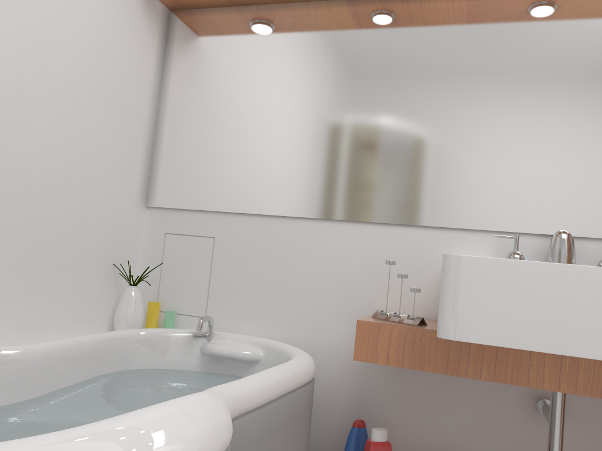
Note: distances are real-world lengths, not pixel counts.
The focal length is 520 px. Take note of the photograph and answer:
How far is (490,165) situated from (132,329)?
1.48 meters

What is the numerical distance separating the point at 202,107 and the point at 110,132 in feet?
1.35

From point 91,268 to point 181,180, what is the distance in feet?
1.71

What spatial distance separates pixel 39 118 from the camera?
1678 mm

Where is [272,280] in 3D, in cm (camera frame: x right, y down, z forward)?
(-11, 22, 206)

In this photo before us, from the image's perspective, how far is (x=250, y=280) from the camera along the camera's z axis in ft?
6.86

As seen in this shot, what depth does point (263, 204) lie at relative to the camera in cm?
210

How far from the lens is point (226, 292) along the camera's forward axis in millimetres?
2115

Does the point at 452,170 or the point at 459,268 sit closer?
the point at 459,268

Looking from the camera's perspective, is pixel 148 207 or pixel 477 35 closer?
pixel 477 35

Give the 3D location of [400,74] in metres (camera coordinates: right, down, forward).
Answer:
(0.38, -0.57, 1.98)

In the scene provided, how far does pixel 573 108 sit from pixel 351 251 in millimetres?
915

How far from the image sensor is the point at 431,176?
1.91 metres

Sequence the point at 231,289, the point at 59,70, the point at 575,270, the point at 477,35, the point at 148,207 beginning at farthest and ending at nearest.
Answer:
1. the point at 148,207
2. the point at 231,289
3. the point at 477,35
4. the point at 59,70
5. the point at 575,270

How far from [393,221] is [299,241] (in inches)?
14.7

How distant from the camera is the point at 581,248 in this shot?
68.6 inches

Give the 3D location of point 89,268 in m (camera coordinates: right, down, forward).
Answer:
(-0.79, 0.16, 1.95)

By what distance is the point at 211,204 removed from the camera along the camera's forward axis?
2167 mm

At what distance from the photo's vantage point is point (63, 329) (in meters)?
1.85

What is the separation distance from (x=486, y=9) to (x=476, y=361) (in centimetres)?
127

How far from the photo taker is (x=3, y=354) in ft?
4.30

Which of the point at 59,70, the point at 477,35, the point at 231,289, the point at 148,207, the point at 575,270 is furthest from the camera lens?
the point at 148,207

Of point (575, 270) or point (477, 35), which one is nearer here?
point (575, 270)
